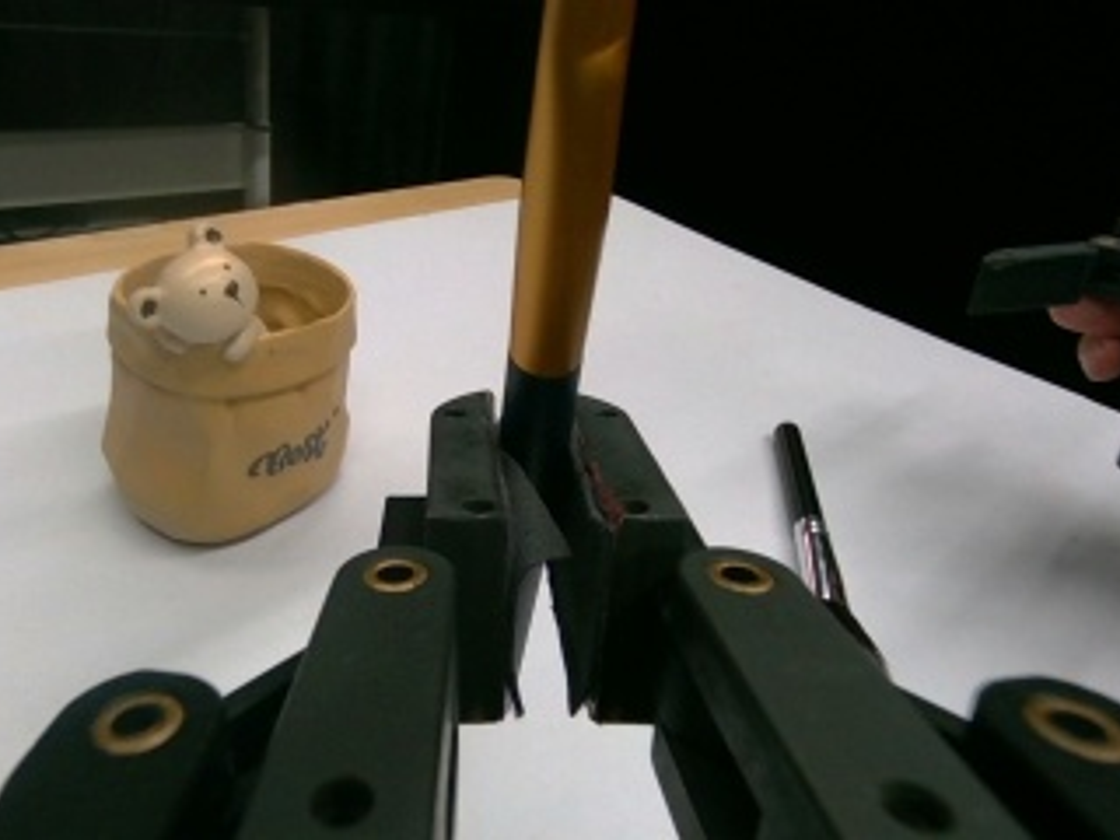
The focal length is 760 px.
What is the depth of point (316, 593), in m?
0.247
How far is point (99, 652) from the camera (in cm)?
21.7
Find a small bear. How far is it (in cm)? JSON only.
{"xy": [204, 299], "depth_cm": 19.9}
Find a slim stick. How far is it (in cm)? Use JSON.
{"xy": [572, 173], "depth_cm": 7.4}
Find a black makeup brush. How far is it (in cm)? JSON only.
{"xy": [806, 526], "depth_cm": 29.5}
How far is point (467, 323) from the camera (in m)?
0.416
